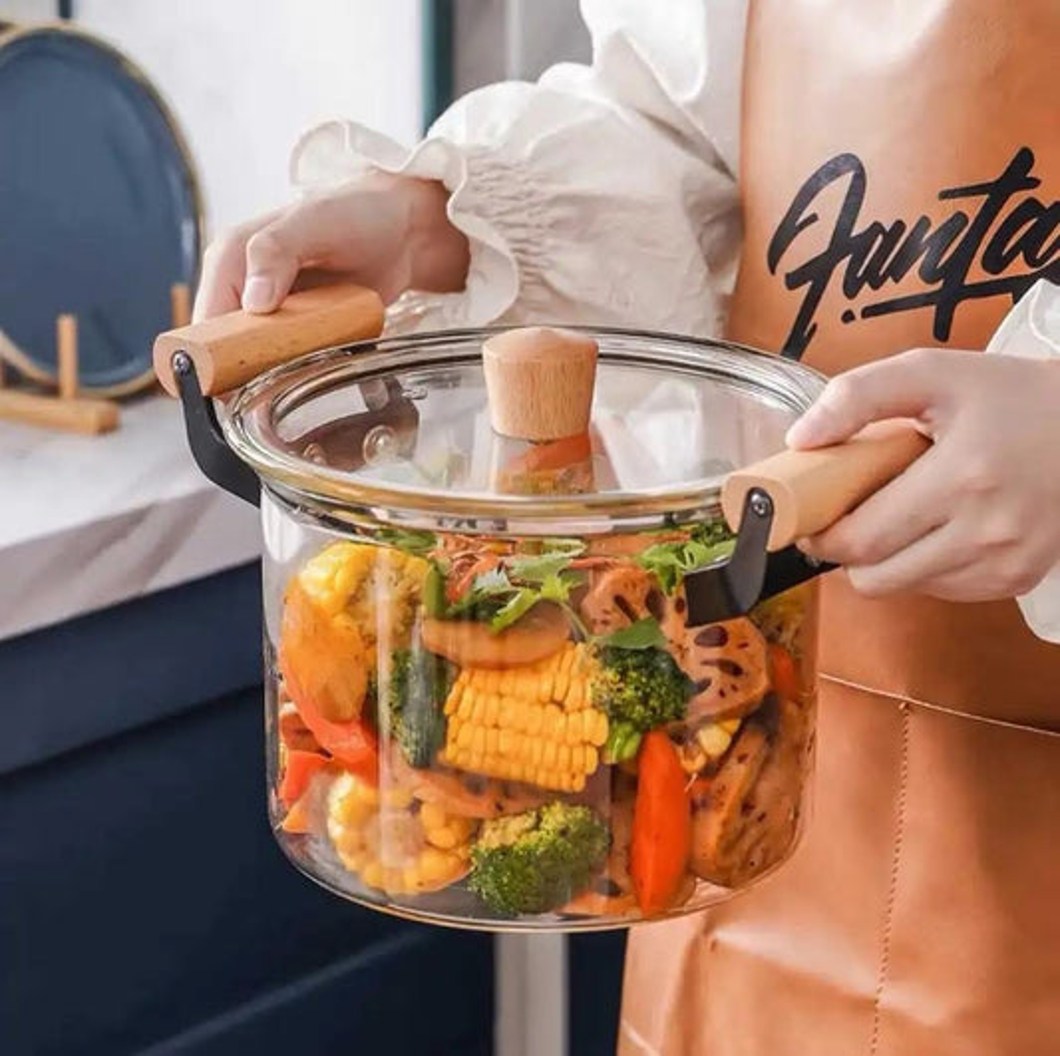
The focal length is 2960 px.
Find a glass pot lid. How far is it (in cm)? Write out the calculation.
Location: (492, 478)
Opposite edges: (229, 442), (820, 388)
Apparent size = sqrt((820 - 229)**2 + (442 - 388)**2) = 593 px
Physical size ~ 19.5 cm
Depth = focal length * physical size / apparent size = 2960 * 19.5 / 593 = 97.3 cm
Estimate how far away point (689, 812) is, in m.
0.907
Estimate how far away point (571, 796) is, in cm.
89.4
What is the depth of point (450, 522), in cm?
87.8
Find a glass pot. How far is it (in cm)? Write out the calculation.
Location: (528, 613)
Opposite edges: (259, 321), (760, 876)
Apparent size = sqrt((760 - 259)**2 + (876 - 321)**2) = 748 px
Physical size ~ 23.1 cm
Depth = focal length * physical size / apparent size = 2960 * 23.1 / 748 = 91.4 cm
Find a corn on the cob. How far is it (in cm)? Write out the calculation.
Location: (528, 722)
Opposite edges: (448, 726), (605, 718)
Apparent size = sqrt((605 - 448)**2 + (726 - 718)**2) = 157 px
Physical size ~ 4.7 cm
Depth = focal length * physical size / apparent size = 2960 * 4.7 / 157 = 88.6 cm
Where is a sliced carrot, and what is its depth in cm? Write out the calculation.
Location: (659, 826)
Opposite edges: (659, 911), (661, 730)
Apparent size = sqrt((661 - 659)**2 + (911 - 730)**2) = 181 px
Physical size ~ 5.5 cm
Depth = focal length * physical size / apparent size = 2960 * 5.5 / 181 = 89.9 cm
